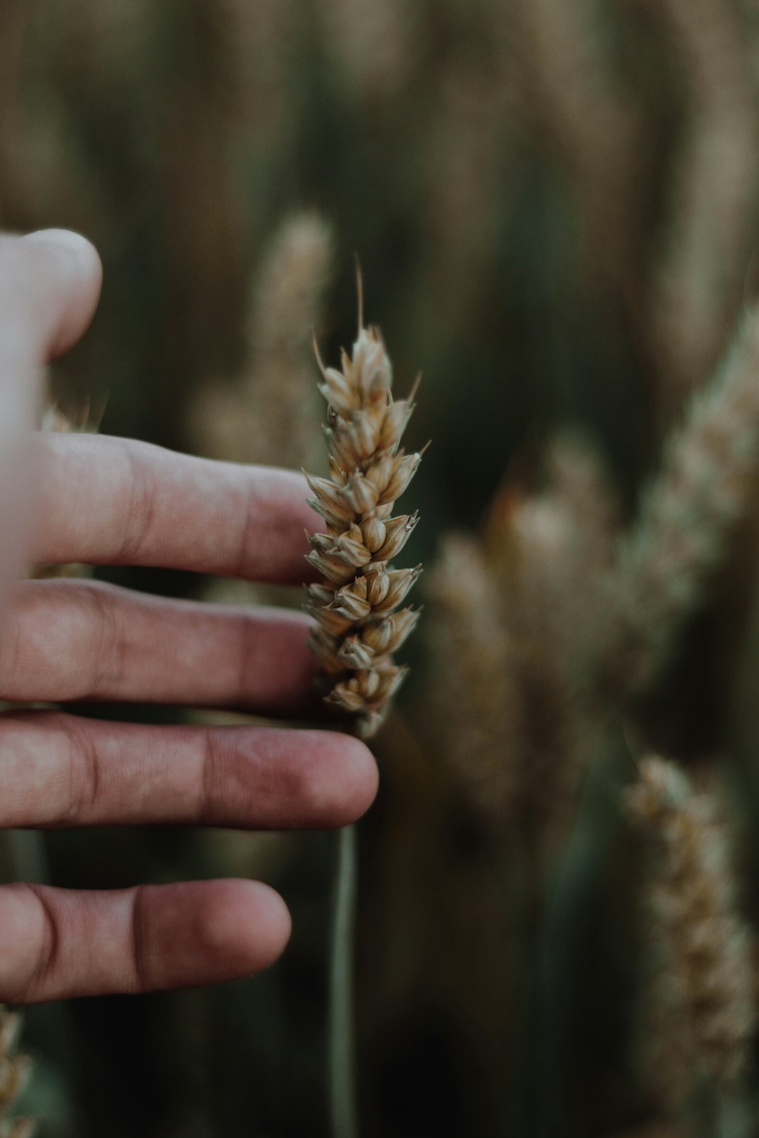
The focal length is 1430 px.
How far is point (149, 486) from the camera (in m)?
0.23
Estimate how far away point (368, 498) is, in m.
0.20
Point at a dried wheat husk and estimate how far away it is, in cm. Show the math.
Location: (363, 537)
Opposite edges: (360, 319), (360, 732)
Apparent span = 732 − 319 = 413 px
True span ≈ 5.8 cm
Depth = focal length × true span ÷ apparent span = 1430 × 5.8 ÷ 413 = 20.1 cm
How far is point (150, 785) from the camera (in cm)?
23.6
